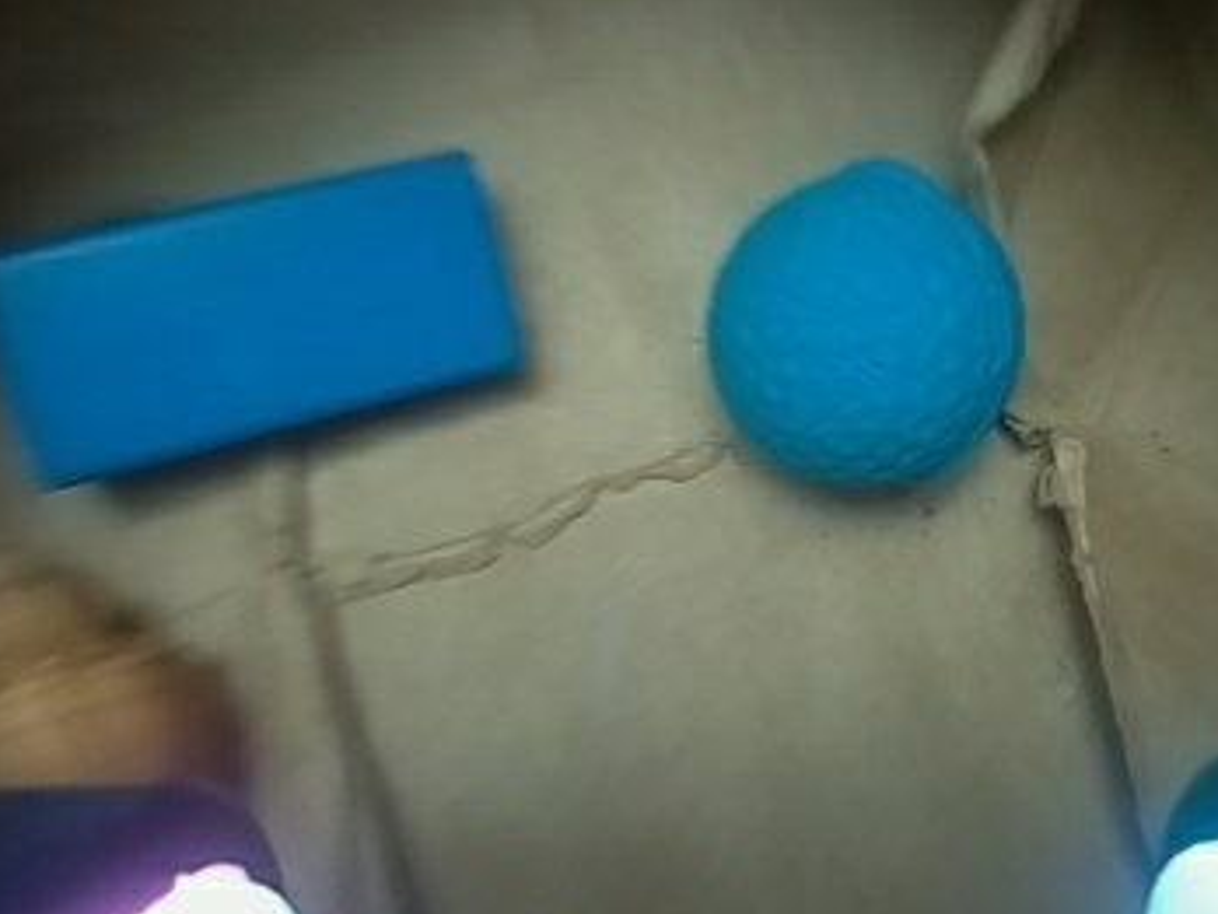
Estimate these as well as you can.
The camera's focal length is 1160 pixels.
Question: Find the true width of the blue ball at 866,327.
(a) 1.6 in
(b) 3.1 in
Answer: (a)

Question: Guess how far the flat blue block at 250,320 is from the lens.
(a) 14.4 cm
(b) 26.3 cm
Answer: (a)

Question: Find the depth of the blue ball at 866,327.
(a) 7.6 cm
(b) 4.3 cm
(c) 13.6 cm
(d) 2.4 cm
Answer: (c)

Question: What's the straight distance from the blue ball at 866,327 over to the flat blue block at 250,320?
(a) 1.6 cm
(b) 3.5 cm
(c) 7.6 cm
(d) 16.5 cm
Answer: (c)

